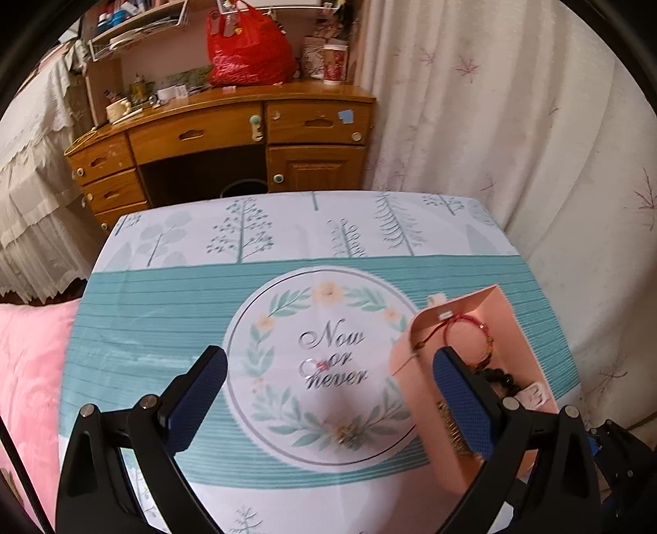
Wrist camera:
Estimate the camera's range to the spot at pixel [389, 173]. Give it in centimeters. Number only.
67
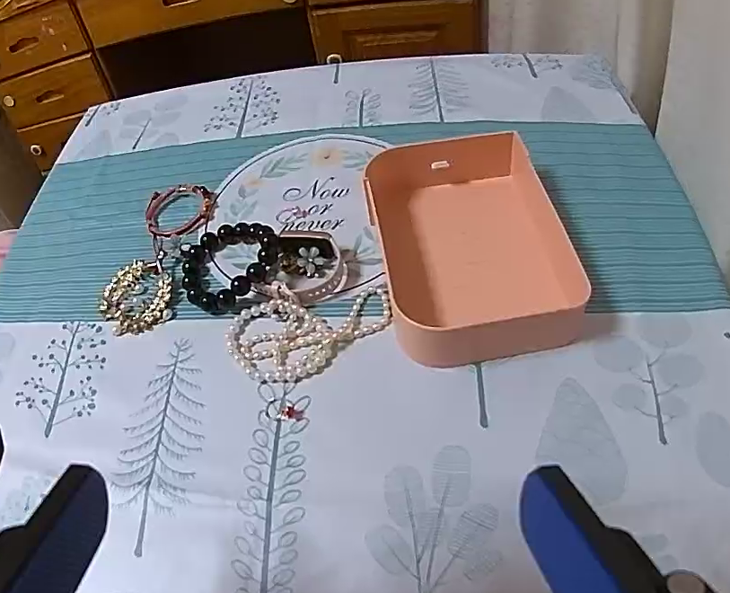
Estimate the camera's range to the spot at pixel [349, 178]. Give it in centimeters. Number only.
48
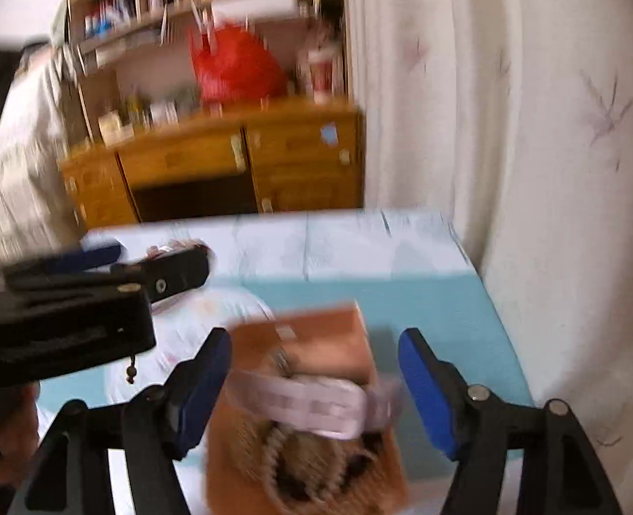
Estimate the camera's range to the spot at pixel [317, 224]. Give it in centimeters. Number only.
44
